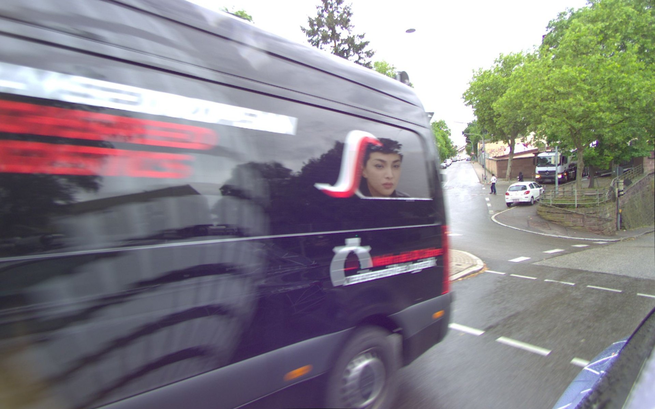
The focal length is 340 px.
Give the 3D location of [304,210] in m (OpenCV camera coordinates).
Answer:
(-0.11, 0.05, 1.94)

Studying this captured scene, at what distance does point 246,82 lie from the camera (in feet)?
5.92

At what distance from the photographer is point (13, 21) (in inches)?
48.4

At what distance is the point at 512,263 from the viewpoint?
8.46 m

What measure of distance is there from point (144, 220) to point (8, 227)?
0.42 m

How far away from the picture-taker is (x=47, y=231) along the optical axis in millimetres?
1210

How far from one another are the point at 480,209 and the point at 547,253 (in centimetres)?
1292

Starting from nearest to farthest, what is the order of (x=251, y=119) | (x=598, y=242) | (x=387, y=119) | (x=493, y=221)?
(x=251, y=119), (x=387, y=119), (x=598, y=242), (x=493, y=221)

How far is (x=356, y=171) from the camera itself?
2185 millimetres

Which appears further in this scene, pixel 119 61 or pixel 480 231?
pixel 480 231

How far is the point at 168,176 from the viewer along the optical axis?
153 cm

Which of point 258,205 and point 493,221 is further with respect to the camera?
point 493,221

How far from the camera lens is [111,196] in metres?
1.33

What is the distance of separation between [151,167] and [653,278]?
9.37 meters

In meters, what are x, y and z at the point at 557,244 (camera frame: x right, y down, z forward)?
(8.65, 1.55, 12.48)

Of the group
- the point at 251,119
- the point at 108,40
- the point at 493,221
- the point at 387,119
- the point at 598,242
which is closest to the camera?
the point at 108,40

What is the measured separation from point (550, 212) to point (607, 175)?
69.7 ft

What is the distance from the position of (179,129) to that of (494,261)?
908 cm

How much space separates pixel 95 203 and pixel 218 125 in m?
0.62

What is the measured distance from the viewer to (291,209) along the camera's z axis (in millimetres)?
1901

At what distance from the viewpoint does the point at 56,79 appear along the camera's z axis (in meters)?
1.30

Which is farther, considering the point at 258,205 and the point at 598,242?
the point at 598,242

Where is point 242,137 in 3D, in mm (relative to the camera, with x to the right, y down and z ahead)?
(-420, -317, 1756)
